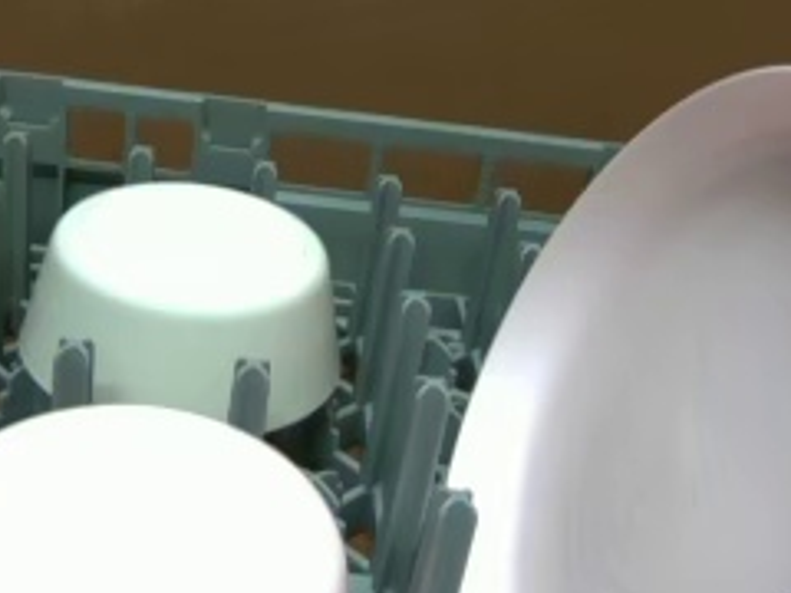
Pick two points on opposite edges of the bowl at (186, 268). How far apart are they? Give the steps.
True size ≈ 10.1 cm
Opposite edges: (41, 273), (333, 323)
Apparent size = √((333 - 41)² + (323 - 273)²) = 296 px
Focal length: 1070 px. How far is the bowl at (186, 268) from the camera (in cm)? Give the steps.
Distance from the camera = focal length × true size / apparent size = 1070 × 10.1 / 296 = 36.5 cm
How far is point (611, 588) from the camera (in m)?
0.27
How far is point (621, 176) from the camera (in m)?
0.31
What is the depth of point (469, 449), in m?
0.33
